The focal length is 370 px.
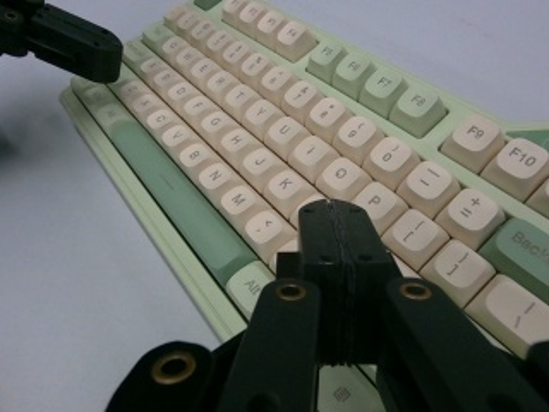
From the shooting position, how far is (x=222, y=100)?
0.664ft

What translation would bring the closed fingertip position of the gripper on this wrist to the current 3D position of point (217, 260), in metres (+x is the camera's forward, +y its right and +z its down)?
(0.037, -0.038, 0.015)

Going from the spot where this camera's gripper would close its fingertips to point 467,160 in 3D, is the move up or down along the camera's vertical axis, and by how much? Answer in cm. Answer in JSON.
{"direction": "up", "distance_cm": 2.4}

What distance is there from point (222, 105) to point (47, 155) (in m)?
0.14

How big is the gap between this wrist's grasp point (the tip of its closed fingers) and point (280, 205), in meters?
0.04

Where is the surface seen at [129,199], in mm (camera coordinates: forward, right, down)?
(187, -71, -3)

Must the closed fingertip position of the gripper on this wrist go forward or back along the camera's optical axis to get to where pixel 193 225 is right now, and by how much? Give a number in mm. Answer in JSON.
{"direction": "forward", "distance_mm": 49}

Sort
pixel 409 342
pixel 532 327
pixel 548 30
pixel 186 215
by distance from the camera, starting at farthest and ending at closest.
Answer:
pixel 548 30
pixel 186 215
pixel 532 327
pixel 409 342

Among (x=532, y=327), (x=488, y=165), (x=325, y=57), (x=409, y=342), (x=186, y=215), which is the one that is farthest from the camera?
(x=325, y=57)

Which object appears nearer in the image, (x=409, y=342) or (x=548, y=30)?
(x=409, y=342)

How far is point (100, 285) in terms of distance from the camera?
18.9cm

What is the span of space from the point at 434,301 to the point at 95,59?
0.651ft

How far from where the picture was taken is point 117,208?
0.705 ft

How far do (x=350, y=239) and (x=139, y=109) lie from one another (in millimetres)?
174

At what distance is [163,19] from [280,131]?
0.15 m

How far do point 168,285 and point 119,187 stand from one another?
57mm

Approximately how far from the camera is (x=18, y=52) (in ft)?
0.62

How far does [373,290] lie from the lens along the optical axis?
70 millimetres

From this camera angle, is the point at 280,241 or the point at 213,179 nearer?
the point at 280,241

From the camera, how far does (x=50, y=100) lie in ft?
0.97

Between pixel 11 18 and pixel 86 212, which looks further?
pixel 86 212

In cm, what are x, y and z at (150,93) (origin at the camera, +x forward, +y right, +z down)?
(22.2, -7.2, -6.6)

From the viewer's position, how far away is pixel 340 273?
0.07 m

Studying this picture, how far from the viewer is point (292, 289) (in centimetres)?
6.9

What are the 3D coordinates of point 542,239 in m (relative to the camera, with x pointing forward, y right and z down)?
(0.114, 0.086, 0.011)

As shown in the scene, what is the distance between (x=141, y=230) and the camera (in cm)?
20.2

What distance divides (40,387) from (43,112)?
20.3 cm
